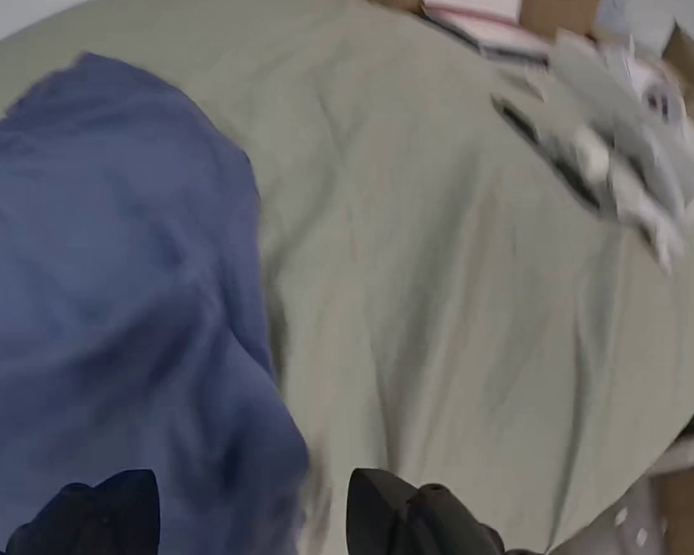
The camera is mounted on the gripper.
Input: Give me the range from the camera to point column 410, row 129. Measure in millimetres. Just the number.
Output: 276
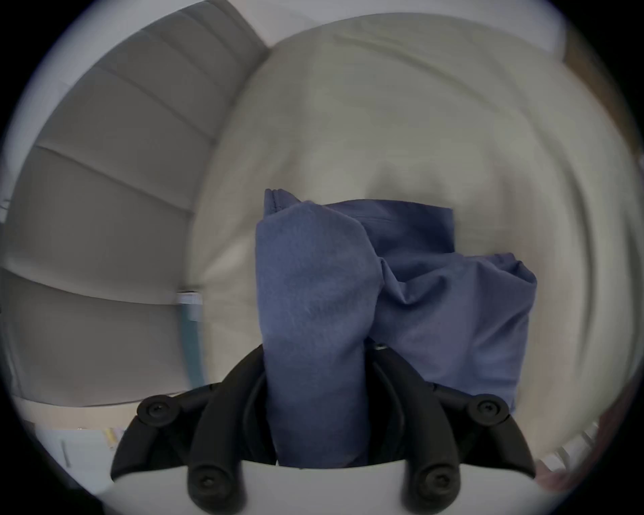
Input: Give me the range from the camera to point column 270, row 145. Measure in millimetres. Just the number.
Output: 261
